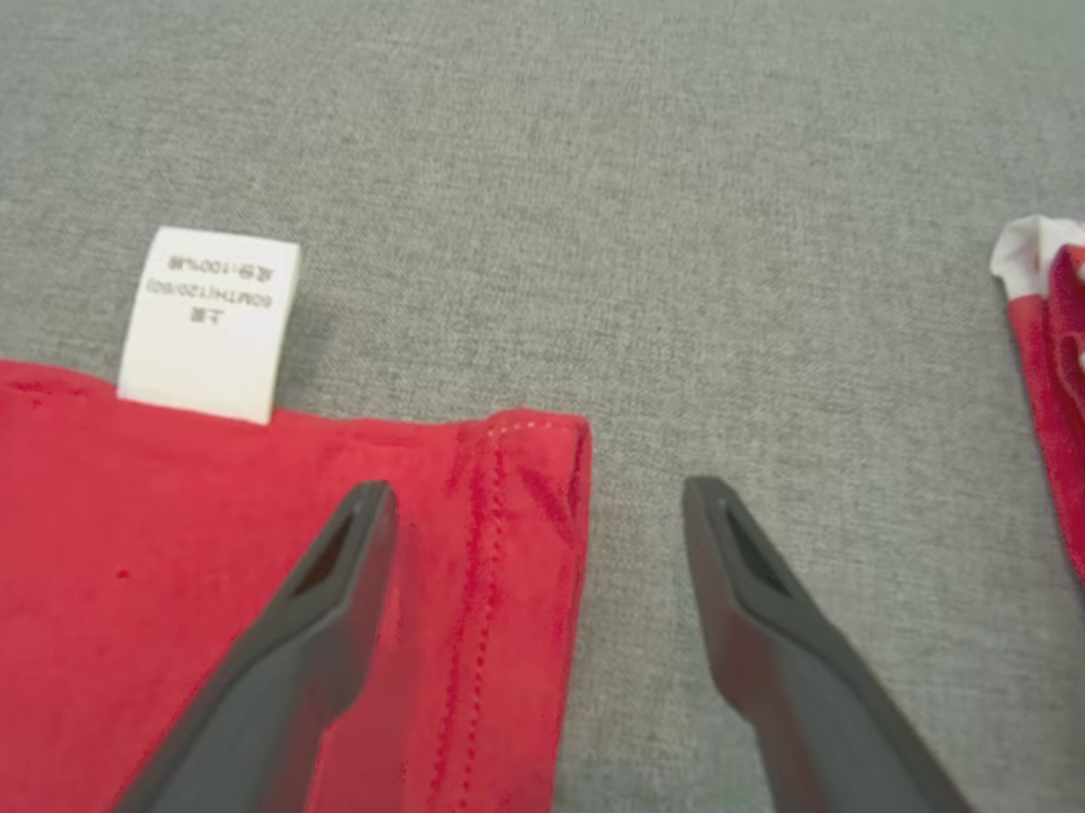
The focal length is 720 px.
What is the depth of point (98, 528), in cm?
12.0
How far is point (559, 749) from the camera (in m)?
0.111
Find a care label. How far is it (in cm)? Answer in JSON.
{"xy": [208, 323], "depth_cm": 12.5}
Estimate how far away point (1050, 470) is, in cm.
13.0
